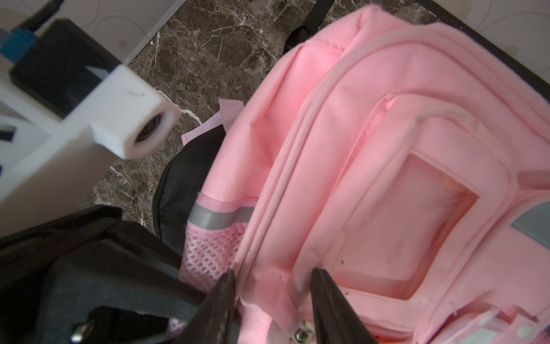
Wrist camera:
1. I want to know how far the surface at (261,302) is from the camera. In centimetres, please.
9 cm or so.
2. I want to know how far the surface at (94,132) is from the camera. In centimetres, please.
8 cm or so.
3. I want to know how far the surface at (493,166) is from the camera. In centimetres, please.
9 cm or so.
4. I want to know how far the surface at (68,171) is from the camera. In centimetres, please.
8 cm or so.
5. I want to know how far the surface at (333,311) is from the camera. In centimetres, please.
7 cm or so.
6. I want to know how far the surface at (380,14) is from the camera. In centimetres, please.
9 cm or so.
